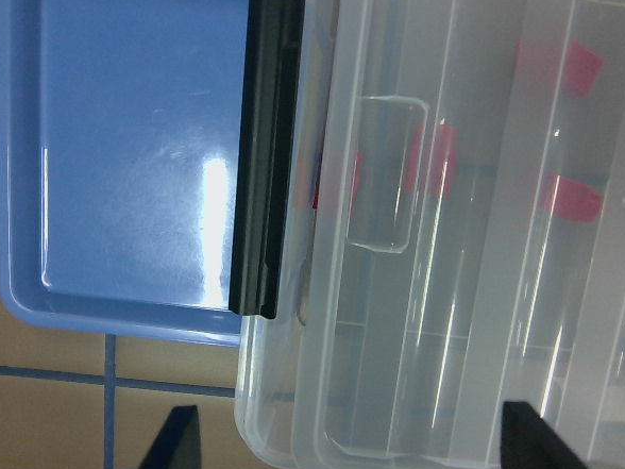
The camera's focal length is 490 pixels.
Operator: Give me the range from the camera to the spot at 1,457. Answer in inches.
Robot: 20.0
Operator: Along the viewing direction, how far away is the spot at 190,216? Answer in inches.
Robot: 17.8
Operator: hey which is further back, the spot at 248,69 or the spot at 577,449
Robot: spot at 577,449
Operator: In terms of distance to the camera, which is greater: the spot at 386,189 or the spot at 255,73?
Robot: spot at 386,189
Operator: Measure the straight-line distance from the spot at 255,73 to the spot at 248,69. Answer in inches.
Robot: 0.2
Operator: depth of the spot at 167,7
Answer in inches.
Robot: 16.4
